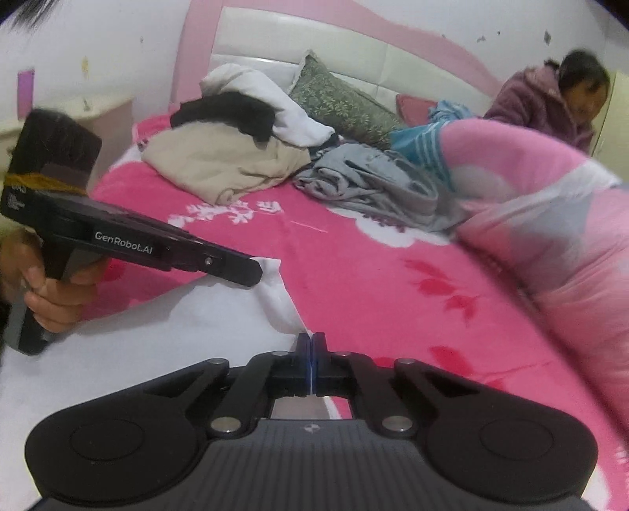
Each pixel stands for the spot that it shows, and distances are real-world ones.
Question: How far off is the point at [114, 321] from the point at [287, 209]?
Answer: 31.5 cm

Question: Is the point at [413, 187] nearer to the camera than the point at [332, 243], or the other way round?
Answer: the point at [332, 243]

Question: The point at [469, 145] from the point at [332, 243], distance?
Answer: 33.0 cm

